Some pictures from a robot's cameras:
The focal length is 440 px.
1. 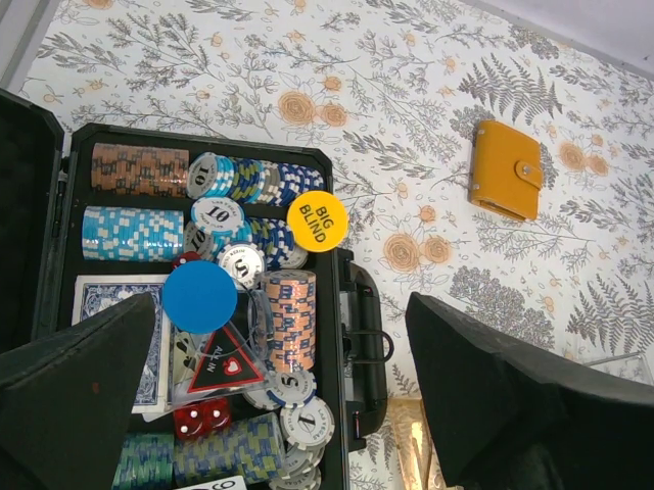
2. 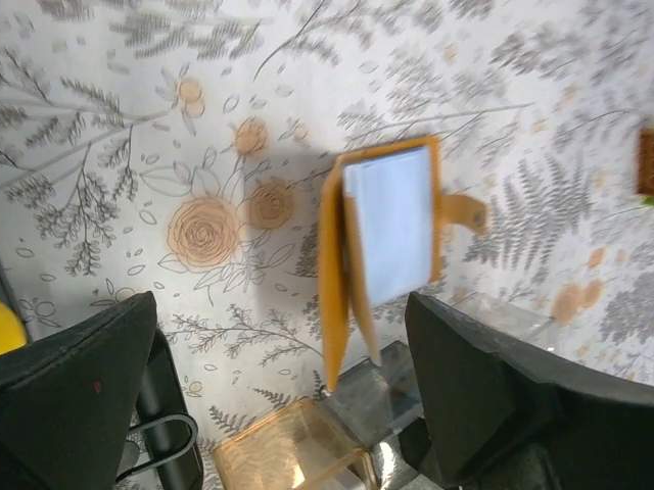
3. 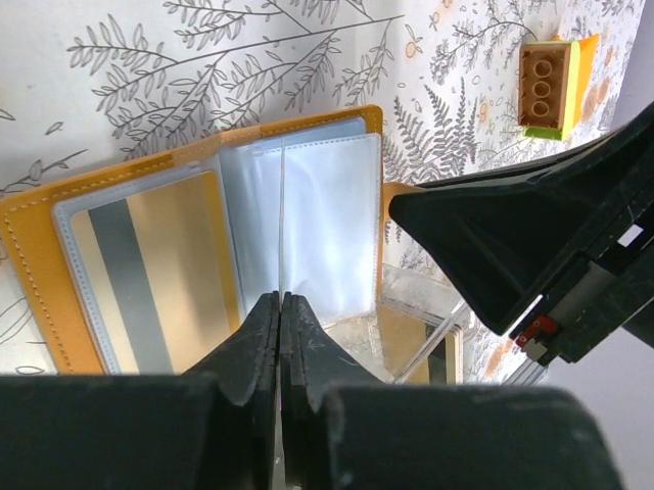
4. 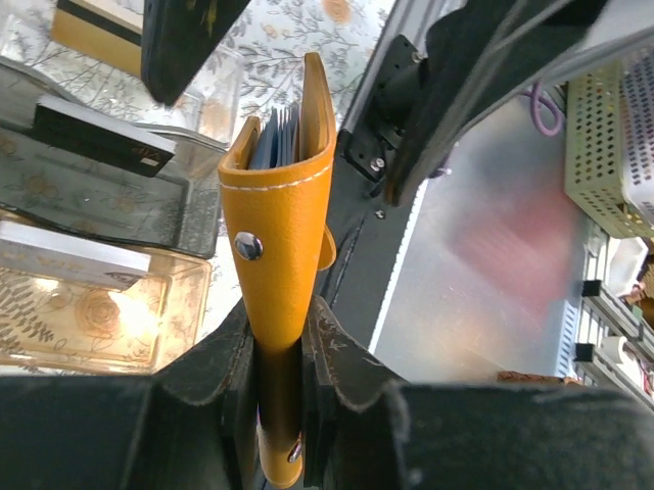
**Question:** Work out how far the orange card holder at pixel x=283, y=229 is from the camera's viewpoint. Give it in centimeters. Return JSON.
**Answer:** {"estimate_cm": 8.6}

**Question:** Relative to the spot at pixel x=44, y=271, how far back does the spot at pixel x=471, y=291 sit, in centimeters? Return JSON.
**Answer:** {"estimate_cm": 29.6}

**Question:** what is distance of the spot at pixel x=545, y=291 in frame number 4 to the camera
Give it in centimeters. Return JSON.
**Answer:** {"estimate_cm": 67.5}

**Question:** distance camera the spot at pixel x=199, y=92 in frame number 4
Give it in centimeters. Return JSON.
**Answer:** {"estimate_cm": 37.5}

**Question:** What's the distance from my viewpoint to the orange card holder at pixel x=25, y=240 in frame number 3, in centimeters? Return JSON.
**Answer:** {"estimate_cm": 12.7}

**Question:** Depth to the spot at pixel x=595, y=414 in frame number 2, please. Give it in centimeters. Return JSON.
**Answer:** {"estimate_cm": 6.2}

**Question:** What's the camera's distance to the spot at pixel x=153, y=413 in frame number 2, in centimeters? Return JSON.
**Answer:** {"estimate_cm": 21.6}

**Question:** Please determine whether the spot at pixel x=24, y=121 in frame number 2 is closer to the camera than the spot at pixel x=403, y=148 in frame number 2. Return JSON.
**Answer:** {"estimate": true}

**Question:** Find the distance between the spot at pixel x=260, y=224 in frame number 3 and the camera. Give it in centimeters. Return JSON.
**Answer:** {"estimate_cm": 17.4}

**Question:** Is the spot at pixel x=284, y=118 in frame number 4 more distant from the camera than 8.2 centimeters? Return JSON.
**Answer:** {"estimate": true}

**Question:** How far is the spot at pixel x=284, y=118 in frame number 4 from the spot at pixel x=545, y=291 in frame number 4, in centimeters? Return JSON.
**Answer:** {"estimate_cm": 66.5}

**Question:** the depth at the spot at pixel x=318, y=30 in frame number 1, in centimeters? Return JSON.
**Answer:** {"estimate_cm": 49.3}

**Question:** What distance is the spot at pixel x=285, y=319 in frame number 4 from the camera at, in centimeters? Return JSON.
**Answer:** {"estimate_cm": 9.7}

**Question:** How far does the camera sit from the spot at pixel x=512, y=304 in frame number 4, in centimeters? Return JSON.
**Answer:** {"estimate_cm": 61.4}

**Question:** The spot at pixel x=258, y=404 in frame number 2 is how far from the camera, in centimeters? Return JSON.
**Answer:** {"estimate_cm": 27.9}

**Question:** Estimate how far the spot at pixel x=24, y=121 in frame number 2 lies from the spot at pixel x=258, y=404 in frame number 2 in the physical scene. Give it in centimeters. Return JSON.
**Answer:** {"estimate_cm": 20.5}

